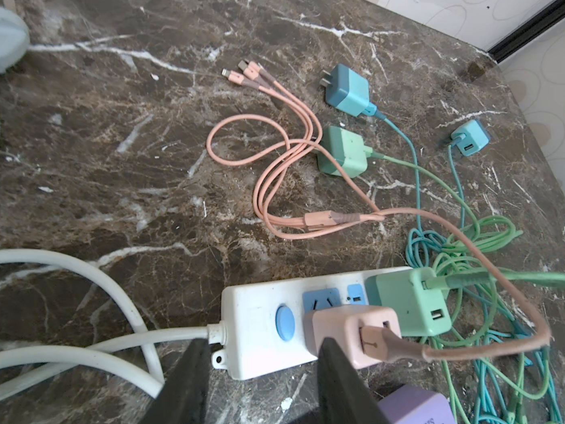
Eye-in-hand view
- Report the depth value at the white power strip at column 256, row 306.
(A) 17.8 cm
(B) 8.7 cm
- A
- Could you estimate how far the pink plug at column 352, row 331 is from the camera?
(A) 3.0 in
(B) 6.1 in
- B
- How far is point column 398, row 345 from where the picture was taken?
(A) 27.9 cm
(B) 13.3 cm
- B
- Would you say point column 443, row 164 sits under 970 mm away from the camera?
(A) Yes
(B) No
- A
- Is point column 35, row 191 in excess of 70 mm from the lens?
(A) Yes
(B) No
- A
